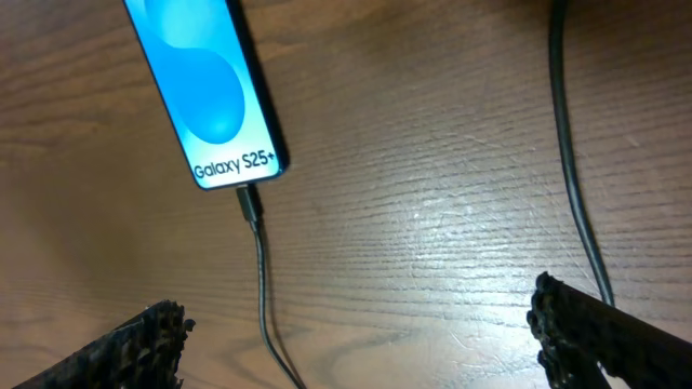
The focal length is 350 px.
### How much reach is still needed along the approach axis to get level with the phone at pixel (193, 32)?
approx. 14.0 cm

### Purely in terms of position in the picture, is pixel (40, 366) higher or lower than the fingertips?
lower

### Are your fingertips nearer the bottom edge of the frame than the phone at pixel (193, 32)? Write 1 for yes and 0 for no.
1

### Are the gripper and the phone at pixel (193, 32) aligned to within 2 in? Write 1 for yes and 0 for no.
0

